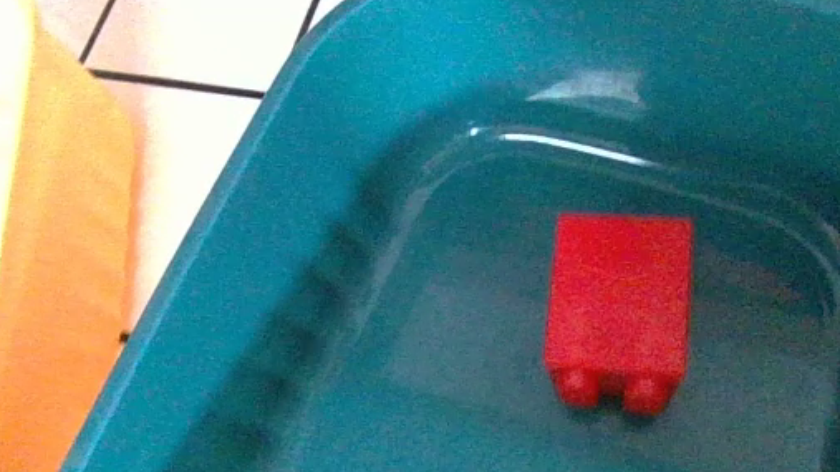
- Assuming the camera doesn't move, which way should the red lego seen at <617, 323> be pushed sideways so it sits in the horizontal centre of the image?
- left
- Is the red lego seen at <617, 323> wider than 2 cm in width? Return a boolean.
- true
